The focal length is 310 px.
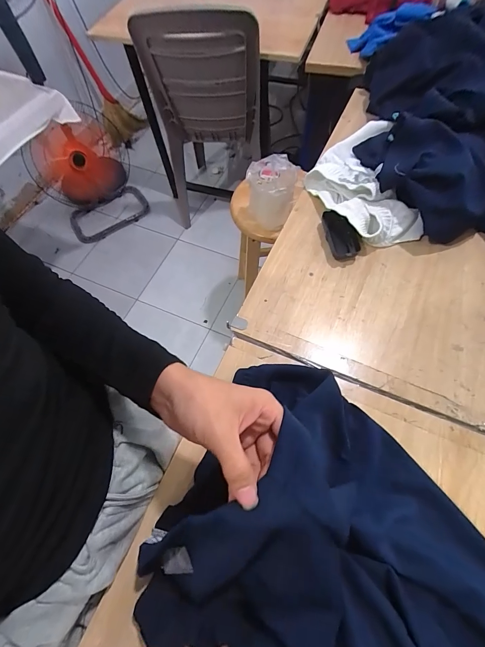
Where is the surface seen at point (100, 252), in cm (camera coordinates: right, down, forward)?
(-87.1, -43.6, 192.0)

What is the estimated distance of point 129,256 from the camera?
1896 millimetres

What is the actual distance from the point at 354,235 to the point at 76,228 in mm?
1717

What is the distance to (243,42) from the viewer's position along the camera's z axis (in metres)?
1.019

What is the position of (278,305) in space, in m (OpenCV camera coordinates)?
(0.065, -0.033, 0.558)

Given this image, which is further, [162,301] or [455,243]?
[162,301]

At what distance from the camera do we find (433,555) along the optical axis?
372 mm

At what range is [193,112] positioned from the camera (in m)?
1.344

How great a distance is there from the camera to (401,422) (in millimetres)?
460

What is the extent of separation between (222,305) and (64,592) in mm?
1251

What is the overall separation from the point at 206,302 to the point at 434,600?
133.7 centimetres

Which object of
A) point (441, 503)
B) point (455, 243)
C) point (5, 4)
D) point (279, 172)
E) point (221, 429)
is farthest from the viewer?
point (5, 4)

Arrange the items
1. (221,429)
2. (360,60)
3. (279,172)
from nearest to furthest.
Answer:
(221,429) < (279,172) < (360,60)

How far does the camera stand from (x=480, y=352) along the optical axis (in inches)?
19.51

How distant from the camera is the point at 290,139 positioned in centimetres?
230.5

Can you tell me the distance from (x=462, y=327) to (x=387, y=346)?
0.129 meters

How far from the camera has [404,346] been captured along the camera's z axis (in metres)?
0.506

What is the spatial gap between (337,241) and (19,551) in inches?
24.67

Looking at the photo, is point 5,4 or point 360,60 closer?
point 360,60

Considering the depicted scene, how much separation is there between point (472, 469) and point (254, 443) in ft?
1.113

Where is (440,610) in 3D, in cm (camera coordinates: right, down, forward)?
(22.4, 32.4, 35.4)

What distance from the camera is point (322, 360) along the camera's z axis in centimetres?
50.4

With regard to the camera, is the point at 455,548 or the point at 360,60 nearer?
the point at 455,548
